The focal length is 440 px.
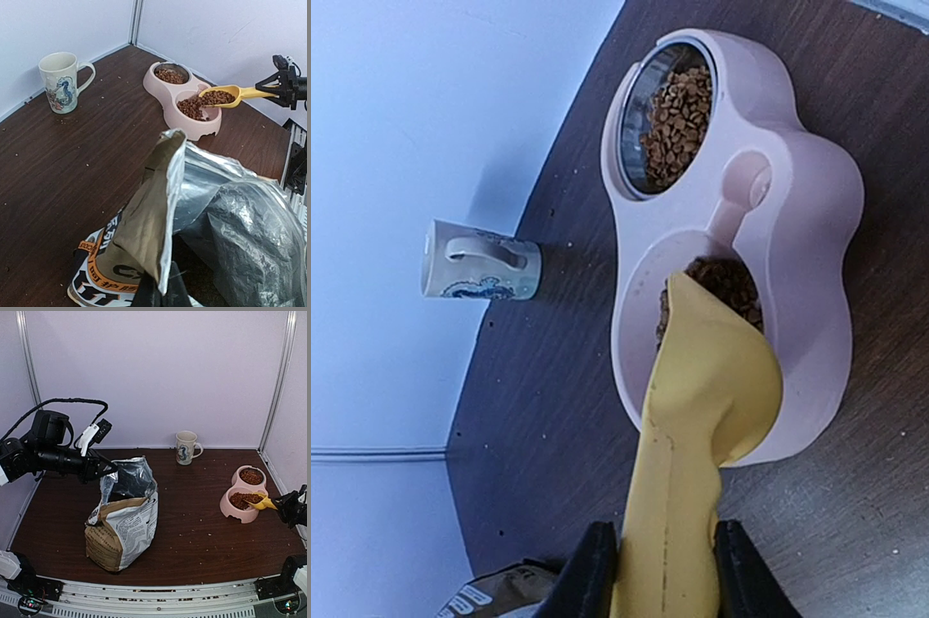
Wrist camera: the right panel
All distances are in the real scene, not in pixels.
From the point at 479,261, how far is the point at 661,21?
0.324m

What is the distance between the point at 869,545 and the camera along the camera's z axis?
180 mm

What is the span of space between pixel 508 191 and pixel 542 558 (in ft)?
1.674

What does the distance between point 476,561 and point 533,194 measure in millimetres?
742

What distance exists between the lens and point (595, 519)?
401 mm

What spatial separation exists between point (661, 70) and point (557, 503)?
1.479 ft

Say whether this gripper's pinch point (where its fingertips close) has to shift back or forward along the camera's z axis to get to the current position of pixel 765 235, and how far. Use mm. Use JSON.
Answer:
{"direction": "forward", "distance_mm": 103}

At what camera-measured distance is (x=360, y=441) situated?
908mm

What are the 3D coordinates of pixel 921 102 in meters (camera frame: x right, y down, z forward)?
(0.154, -0.108, 0.170)

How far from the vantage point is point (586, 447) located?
1.383 ft

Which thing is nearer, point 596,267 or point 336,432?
point 596,267

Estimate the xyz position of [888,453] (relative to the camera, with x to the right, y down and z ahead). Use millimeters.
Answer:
(132, 73, 180)

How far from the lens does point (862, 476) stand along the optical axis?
190mm

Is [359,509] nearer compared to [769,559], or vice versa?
[769,559]

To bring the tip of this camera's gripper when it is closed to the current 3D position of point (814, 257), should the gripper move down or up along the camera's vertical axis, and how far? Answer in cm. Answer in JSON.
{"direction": "up", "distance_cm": 8.0}

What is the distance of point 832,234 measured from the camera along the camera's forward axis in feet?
0.658

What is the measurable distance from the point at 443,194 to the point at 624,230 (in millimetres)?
397

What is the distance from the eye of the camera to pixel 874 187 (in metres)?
0.197

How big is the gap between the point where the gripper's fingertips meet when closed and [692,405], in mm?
40

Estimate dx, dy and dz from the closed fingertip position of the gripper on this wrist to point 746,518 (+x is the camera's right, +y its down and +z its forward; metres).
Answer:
(0.069, 0.081, 0.159)

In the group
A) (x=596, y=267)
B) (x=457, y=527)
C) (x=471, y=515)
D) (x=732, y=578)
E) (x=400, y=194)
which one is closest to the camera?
(x=732, y=578)

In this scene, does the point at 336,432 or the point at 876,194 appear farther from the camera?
the point at 336,432

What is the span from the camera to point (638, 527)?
8.6 centimetres

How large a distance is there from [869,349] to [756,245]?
8.0 cm

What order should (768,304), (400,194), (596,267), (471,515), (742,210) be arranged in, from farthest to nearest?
(471,515)
(400,194)
(596,267)
(742,210)
(768,304)

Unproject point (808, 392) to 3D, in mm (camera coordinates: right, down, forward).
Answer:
(91, 41, 195)

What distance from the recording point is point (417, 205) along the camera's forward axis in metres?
0.574
